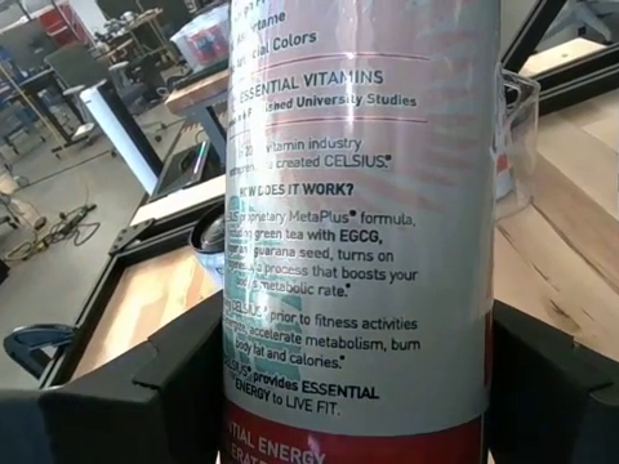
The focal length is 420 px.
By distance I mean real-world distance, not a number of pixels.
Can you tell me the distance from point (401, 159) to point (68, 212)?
4276 millimetres

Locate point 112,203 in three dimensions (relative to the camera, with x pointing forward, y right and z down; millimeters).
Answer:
(3557, -1667, -246)

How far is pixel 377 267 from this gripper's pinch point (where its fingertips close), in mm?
46

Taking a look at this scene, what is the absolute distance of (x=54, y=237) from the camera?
343.5 centimetres

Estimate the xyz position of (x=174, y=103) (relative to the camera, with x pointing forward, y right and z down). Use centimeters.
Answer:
(152.2, -48.8, -46.6)

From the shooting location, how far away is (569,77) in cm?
51.8

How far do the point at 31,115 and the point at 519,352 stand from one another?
5344 millimetres

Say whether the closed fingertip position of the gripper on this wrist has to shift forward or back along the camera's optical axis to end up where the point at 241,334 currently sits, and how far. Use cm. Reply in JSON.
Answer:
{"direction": "back", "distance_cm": 3.5}

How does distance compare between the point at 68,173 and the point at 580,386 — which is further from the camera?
the point at 68,173

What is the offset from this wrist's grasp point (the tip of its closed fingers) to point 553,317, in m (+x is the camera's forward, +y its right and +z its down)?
(0.179, 0.160, 0.040)

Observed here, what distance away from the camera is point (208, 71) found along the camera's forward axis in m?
1.572

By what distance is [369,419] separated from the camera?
0.212 ft

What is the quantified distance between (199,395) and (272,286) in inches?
0.96

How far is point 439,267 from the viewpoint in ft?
0.219

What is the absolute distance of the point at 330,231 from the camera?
66 mm

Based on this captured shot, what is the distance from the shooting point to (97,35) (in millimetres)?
4277

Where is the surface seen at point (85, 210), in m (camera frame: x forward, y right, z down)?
(3.573, -1.908, -0.181)

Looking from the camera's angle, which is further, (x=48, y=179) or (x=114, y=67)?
(x=48, y=179)

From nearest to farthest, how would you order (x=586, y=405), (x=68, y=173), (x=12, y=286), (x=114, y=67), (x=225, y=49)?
(x=586, y=405) → (x=225, y=49) → (x=12, y=286) → (x=114, y=67) → (x=68, y=173)

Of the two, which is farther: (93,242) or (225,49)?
(93,242)

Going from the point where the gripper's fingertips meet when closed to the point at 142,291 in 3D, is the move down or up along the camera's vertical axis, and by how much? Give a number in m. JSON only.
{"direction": "down", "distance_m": 0.056}

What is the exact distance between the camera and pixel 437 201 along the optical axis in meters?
0.067

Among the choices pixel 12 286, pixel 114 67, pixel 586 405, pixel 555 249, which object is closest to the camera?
pixel 586 405

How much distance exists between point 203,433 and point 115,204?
3794 millimetres

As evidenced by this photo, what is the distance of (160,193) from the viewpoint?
5.538ft

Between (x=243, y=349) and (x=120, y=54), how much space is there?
16.097ft

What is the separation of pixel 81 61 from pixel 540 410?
4484 mm
